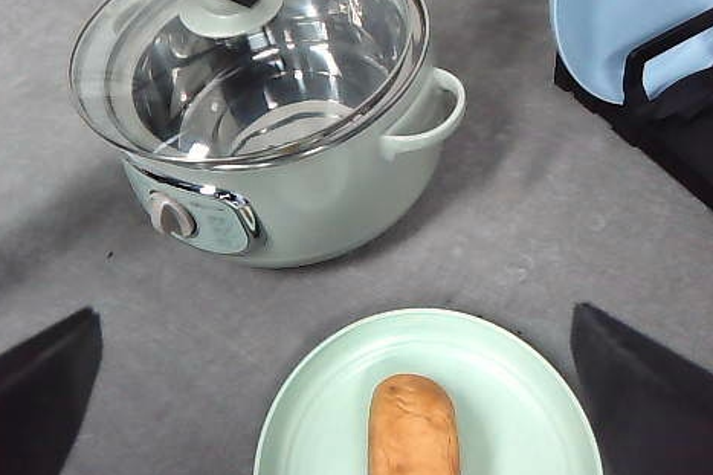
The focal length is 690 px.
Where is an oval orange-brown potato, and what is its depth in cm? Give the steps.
Position in the image: (412, 440)
Endpoints: (368, 452), (458, 452)
Apparent size = 458 - 368 = 90 px
Actual size: about 4.9 cm
Depth = focal length * actual size / apparent size = 690 * 4.9 / 90 = 37.6 cm
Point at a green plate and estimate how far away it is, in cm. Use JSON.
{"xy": [529, 451], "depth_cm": 41.2}
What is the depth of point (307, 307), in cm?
50.6
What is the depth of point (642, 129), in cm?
53.5
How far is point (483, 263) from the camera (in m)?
0.506
